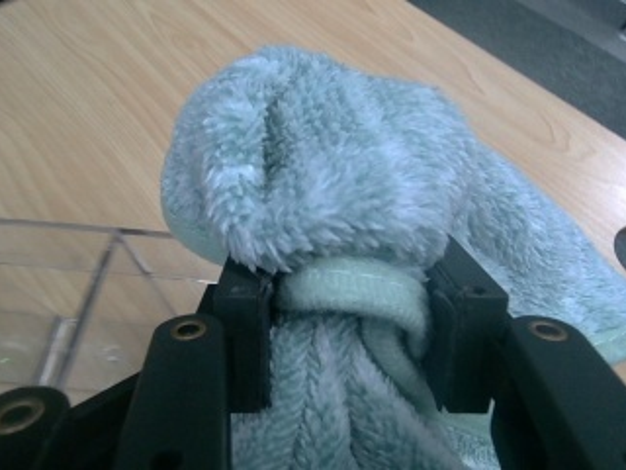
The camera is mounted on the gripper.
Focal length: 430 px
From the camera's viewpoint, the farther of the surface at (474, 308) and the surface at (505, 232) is the surface at (505, 232).
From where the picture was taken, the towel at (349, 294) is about 8cm away.
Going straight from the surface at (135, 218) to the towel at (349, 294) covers 25cm.
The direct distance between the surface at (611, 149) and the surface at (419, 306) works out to 35cm.
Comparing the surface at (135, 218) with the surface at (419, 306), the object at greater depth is the surface at (135, 218).
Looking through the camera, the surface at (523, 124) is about 35cm away.
